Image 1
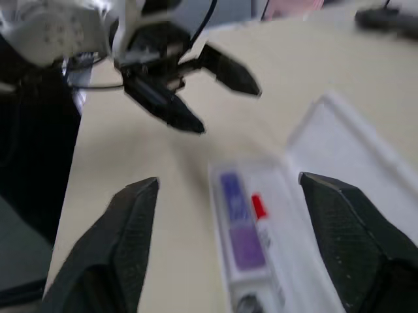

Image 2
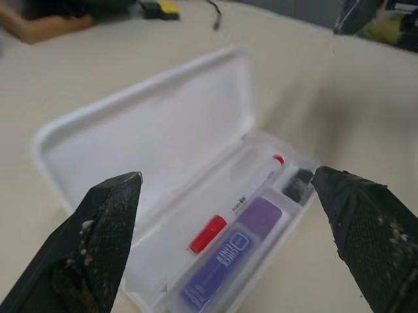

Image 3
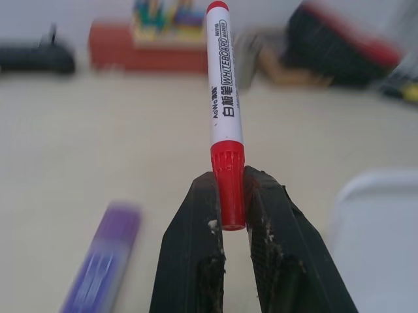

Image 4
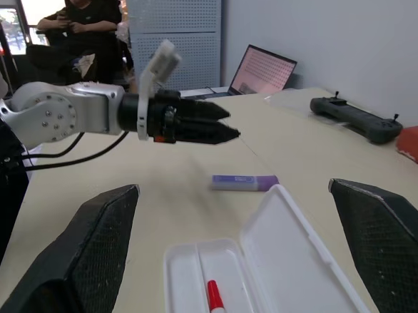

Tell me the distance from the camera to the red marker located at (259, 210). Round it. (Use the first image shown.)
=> Estimated at 10 inches.
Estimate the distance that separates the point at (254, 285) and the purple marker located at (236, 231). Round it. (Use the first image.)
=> The distance is about 2 inches.
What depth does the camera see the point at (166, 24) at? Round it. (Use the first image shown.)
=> Roughly 9 inches from the viewpoint.
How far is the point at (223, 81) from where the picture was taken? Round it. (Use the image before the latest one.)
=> Approximately 5 inches.
